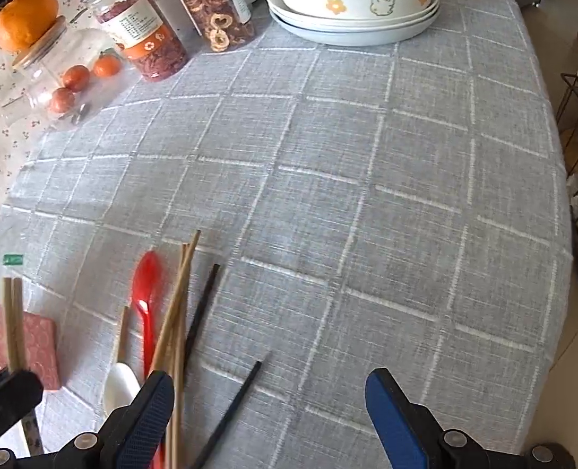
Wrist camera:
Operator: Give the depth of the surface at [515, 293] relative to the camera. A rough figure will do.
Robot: 16 cm.
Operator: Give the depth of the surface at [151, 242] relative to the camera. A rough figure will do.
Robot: 23 cm.
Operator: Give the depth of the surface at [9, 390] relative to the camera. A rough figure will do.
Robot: 9 cm.
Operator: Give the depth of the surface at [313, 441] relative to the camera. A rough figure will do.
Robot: 16 cm.
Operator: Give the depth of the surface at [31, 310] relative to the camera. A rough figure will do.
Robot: 24 cm.
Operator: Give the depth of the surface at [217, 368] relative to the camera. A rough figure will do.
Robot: 19 cm.
